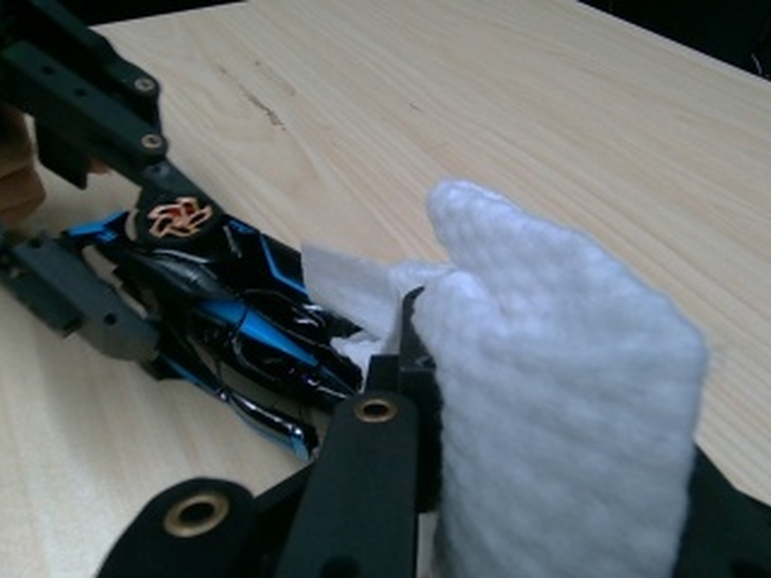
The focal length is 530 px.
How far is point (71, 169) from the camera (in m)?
0.187
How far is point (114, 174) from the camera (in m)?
0.265
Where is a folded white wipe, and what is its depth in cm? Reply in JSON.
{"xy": [560, 362], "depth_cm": 6.5}
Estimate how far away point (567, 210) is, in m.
0.263
